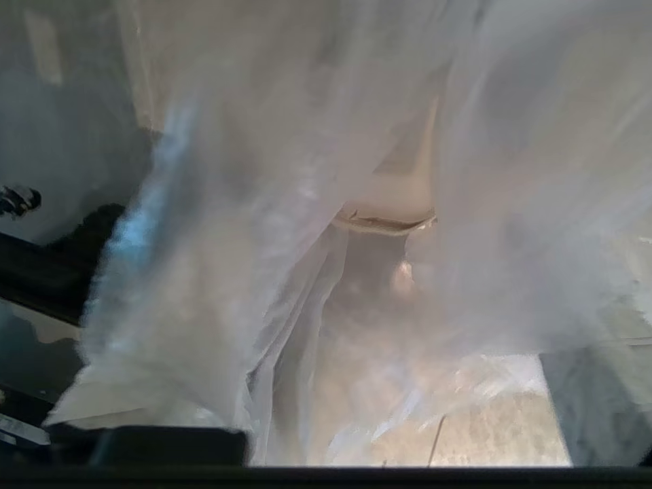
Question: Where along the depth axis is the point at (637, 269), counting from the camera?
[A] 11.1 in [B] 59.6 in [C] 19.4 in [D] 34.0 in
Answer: C

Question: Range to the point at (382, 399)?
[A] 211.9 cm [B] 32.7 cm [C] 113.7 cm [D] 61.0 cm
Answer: D

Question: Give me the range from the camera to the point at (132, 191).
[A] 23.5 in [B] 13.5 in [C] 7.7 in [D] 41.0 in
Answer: A

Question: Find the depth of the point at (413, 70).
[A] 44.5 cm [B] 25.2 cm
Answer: A

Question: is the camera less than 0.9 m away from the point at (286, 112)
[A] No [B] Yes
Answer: B

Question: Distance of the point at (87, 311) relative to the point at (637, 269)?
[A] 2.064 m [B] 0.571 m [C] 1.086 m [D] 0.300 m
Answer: B

